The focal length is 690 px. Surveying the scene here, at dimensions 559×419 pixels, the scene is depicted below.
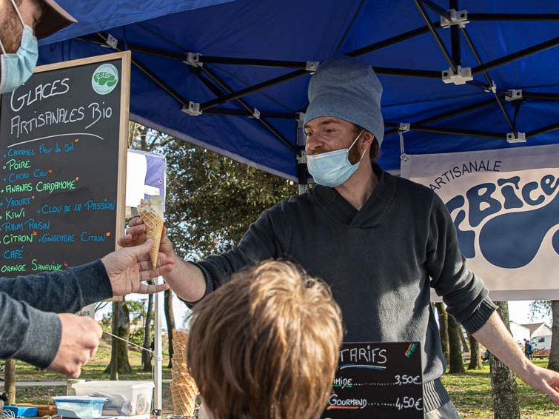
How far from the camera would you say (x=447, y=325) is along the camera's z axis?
24.1 m

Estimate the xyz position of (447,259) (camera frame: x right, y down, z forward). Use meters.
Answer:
(0.69, 0.21, 2.89)

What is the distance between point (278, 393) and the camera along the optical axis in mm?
1251

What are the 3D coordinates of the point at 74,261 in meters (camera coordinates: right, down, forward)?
(-1.04, 0.26, 3.46)

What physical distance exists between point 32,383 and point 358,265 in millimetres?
22209

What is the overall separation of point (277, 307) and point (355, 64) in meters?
1.96

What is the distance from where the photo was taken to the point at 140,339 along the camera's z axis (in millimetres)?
44277

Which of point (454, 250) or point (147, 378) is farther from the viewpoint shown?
point (147, 378)

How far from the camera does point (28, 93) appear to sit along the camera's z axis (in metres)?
3.72

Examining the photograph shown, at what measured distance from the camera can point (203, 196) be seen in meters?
14.3

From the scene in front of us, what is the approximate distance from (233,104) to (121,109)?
1.27 meters

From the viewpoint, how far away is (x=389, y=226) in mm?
2784

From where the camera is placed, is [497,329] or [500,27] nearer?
[497,329]

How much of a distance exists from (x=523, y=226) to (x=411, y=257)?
265cm

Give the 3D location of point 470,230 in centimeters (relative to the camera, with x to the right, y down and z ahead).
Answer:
(141, 16, 524)

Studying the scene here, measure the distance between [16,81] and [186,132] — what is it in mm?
2742

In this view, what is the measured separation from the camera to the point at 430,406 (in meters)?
2.59

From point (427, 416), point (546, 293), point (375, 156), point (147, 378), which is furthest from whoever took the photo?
point (147, 378)

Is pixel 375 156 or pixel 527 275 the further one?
pixel 527 275

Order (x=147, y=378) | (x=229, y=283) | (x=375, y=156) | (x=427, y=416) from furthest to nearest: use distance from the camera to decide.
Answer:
(x=147, y=378) > (x=375, y=156) > (x=427, y=416) > (x=229, y=283)

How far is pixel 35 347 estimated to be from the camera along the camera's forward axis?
1323 millimetres

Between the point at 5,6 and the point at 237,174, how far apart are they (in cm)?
1174

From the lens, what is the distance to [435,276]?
289 cm
